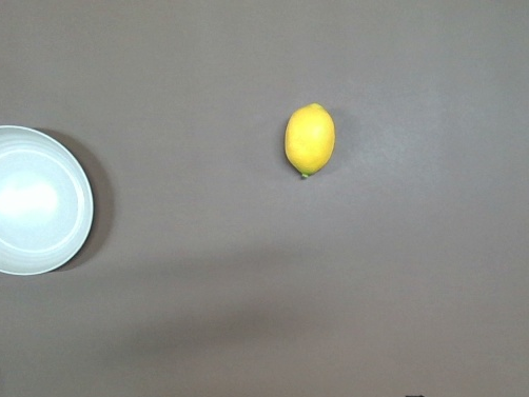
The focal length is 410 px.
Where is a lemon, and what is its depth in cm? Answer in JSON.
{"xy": [311, 131], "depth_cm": 50.5}
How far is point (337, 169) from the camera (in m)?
0.565
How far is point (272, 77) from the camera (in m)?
0.546
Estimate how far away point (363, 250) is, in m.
0.581
